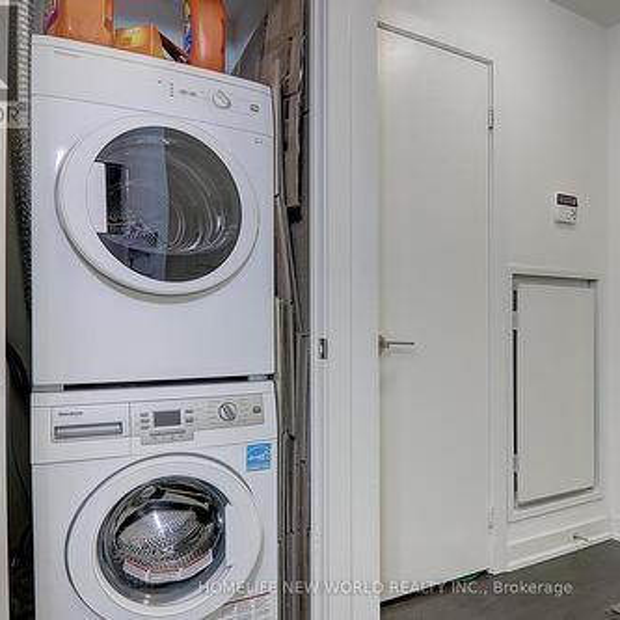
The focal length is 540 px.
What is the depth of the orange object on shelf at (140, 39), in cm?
157.3
